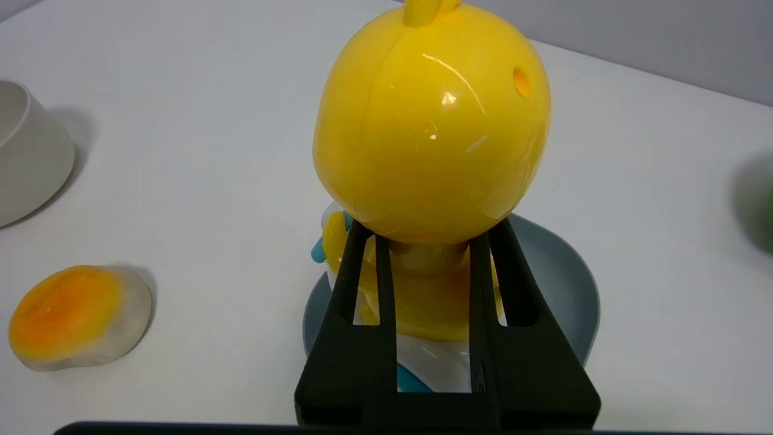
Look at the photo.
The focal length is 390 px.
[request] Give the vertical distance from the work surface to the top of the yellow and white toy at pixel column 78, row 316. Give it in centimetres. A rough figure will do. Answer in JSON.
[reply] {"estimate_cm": 4}
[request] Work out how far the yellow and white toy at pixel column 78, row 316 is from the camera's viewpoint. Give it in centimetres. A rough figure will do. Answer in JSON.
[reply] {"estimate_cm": 21}
